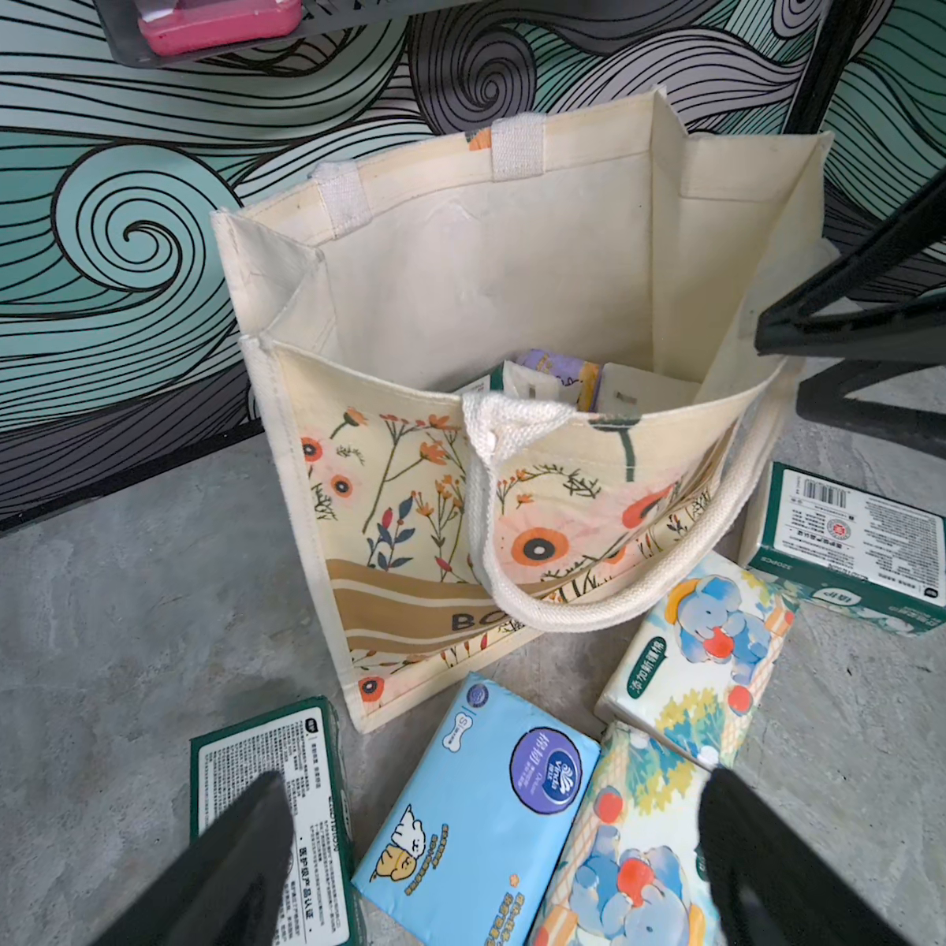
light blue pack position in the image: 477,818
